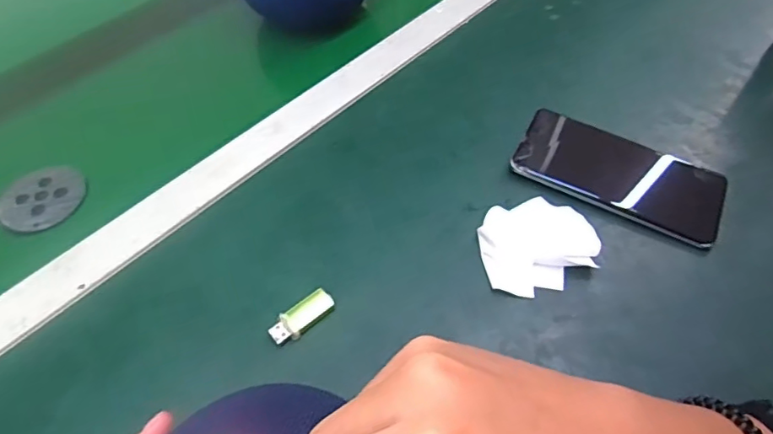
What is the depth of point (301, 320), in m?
0.36
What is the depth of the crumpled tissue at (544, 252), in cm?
39.6
